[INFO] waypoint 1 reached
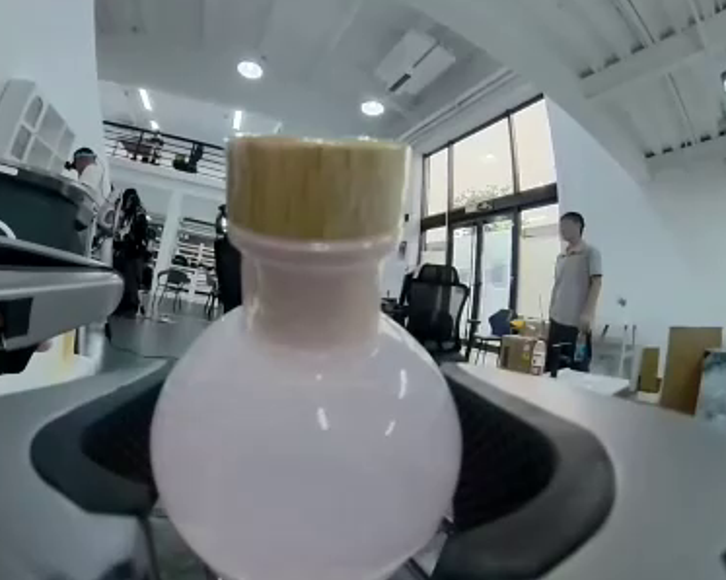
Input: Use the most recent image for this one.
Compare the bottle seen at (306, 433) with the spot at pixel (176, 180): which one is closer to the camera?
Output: bottle seen at (306, 433)
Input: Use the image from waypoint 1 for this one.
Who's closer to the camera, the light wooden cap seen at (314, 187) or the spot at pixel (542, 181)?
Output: light wooden cap seen at (314, 187)
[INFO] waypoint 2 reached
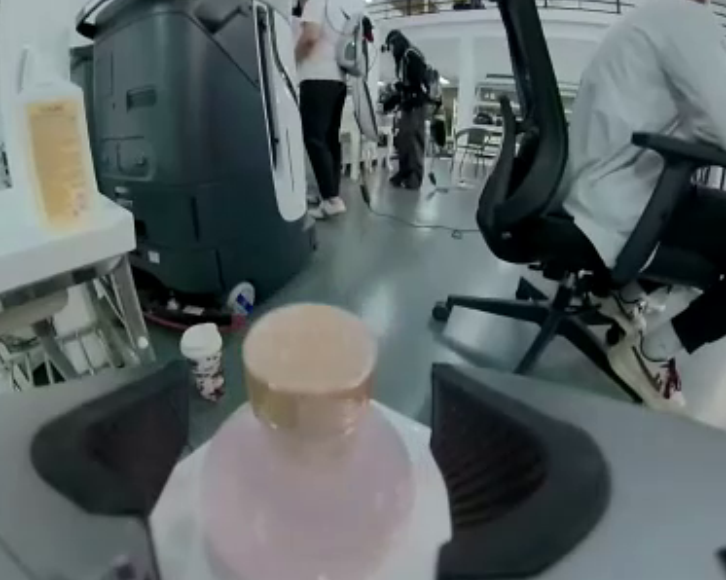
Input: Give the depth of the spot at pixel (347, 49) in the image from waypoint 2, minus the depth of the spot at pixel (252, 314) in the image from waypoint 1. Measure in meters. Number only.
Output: 1.31
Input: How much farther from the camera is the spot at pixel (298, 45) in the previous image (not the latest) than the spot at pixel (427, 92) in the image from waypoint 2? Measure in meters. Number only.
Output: 2.21
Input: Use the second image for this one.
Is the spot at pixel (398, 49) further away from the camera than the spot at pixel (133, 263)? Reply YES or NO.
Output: YES.
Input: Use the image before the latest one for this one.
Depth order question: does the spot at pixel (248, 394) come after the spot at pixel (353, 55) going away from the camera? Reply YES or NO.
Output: NO.
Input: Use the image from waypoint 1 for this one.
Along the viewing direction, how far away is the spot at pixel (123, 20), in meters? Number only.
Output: 3.11
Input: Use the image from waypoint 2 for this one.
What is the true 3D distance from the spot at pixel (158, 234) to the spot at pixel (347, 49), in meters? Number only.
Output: 1.56
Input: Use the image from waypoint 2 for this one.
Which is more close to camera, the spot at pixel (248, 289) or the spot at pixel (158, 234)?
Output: spot at pixel (158, 234)
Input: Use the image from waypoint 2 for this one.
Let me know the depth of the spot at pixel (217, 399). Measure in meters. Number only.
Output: 0.67
